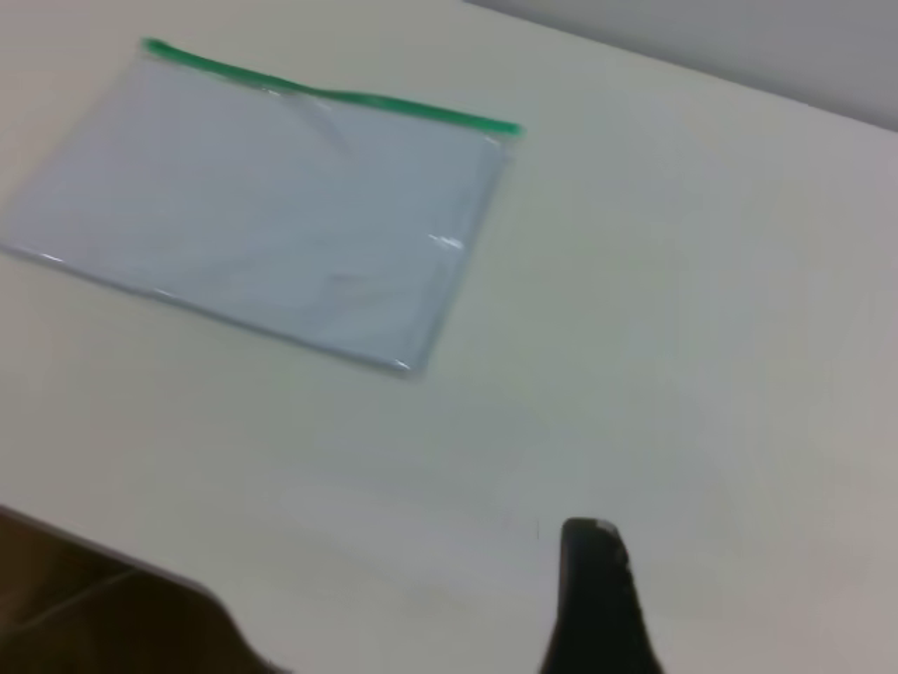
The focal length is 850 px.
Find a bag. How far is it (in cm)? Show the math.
Pixel: (265, 209)
Edge pixels: (70, 132), (469, 253)
Size in pixels = √((469 − 70)² + (253 − 132)²) = 417 px
Actual size ≈ 31.9 cm
Depth = focal length × actual size ÷ size in pixels = 850 × 31.9 ÷ 417 = 65.0 cm
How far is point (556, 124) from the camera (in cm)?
69.4
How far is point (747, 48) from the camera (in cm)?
73.4
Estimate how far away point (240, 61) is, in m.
0.712
